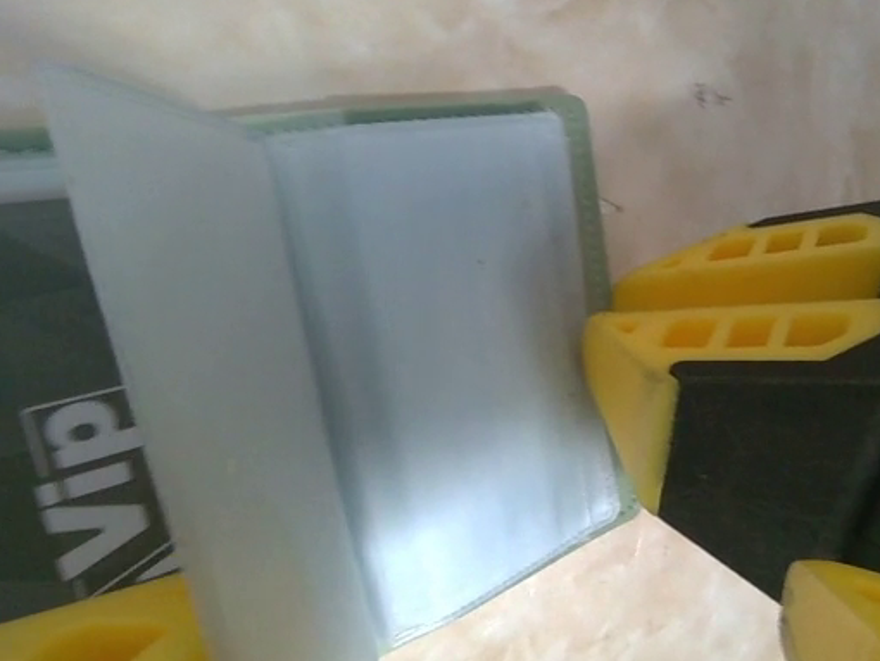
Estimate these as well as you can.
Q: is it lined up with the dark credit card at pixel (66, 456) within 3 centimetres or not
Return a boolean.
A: false
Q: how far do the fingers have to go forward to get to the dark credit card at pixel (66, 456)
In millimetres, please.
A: That'd be 10 millimetres.
